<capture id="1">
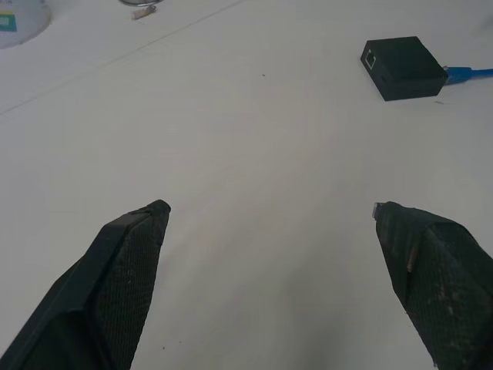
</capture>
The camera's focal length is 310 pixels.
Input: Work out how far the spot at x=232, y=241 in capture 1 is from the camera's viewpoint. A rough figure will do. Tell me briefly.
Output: The depth is 16 cm.
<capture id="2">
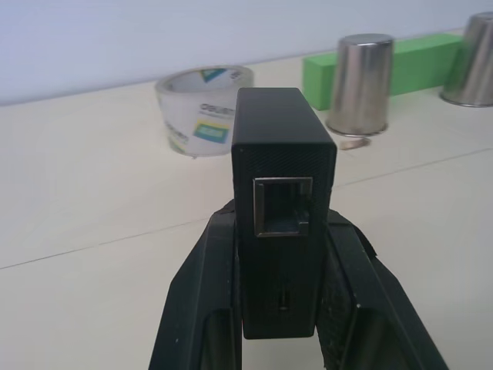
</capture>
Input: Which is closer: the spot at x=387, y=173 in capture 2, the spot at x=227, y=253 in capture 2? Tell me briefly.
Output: Going with the spot at x=227, y=253 in capture 2.
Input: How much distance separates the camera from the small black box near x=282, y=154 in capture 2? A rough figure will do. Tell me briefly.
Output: Close to 6 cm.
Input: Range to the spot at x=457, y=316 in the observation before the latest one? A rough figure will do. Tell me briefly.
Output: Somewhere near 6 cm.
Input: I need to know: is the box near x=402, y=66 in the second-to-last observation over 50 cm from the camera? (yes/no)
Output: No.
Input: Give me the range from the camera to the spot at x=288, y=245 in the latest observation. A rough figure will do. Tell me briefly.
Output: 7 cm.
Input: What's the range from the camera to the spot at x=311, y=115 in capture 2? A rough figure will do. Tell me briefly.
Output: The spot at x=311, y=115 in capture 2 sits about 8 cm away.
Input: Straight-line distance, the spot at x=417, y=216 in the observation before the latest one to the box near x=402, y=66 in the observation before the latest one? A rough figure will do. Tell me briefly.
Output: It comes to 20 cm.
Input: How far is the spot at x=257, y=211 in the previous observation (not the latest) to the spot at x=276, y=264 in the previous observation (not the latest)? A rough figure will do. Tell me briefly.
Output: I get 4 cm.
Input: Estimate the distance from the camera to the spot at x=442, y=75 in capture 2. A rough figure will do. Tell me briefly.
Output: The spot at x=442, y=75 in capture 2 sits about 38 cm away.
